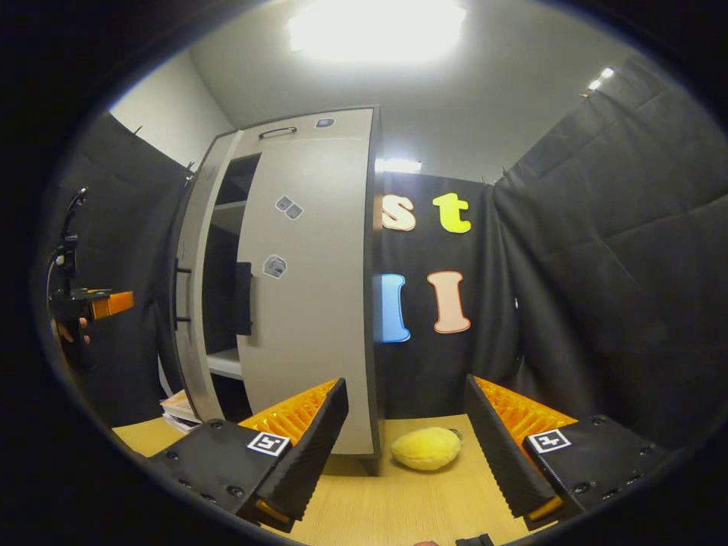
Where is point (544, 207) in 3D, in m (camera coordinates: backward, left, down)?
(-0.723, -0.692, -0.303)

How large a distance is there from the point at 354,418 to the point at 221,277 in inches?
25.78

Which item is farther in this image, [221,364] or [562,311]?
[562,311]

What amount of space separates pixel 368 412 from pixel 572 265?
79.5 cm

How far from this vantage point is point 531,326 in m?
0.80

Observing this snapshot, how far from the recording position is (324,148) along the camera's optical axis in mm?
462

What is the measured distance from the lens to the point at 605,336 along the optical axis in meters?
0.43

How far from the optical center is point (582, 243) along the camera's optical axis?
54.2cm

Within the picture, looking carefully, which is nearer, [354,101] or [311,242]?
[311,242]

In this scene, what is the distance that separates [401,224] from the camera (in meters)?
1.03

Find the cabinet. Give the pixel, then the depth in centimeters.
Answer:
(312, 121), 57.2 centimeters

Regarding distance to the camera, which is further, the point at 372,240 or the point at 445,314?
the point at 445,314

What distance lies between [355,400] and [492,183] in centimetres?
140.4

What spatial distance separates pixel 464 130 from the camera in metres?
1.60

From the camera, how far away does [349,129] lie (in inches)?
20.66

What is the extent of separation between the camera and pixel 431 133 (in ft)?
5.45

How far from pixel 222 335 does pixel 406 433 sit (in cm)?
76.4

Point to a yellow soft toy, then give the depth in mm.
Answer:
[426, 447], 465 mm

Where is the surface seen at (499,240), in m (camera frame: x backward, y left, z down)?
(-1.034, -0.649, -0.188)
